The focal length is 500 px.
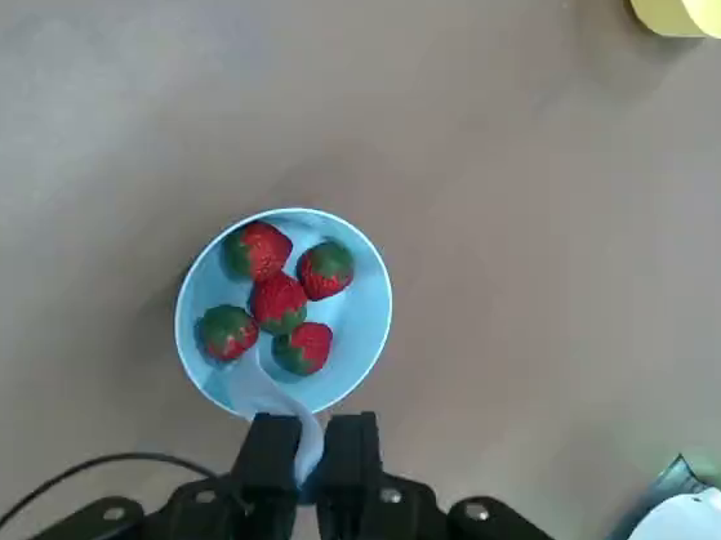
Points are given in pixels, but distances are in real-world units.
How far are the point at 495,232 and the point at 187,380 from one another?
23.5 centimetres

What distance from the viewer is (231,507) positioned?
0.098 m

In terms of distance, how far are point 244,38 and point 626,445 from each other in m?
0.491

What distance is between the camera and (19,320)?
25.4 centimetres

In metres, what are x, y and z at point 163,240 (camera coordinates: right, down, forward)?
(-0.110, -0.016, 0.275)

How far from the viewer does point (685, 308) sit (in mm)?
477

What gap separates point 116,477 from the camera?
292mm

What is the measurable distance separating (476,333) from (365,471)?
27.8 centimetres

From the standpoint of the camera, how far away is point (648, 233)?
1.425 feet

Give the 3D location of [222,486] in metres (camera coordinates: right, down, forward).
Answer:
(-0.030, 0.046, 0.105)

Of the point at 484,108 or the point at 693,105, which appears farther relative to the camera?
the point at 693,105

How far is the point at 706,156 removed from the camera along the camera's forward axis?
1.451 ft

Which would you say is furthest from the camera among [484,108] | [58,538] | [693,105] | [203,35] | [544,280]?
[693,105]

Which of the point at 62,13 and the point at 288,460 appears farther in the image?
the point at 62,13

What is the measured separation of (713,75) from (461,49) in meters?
0.251

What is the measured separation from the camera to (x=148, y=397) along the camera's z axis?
0.290 metres

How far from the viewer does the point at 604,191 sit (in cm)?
40.2

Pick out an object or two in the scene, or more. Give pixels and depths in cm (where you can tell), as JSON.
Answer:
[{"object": "pale spoon", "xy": [268, 389]}, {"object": "blue bowl", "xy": [377, 295], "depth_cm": 29.2}]
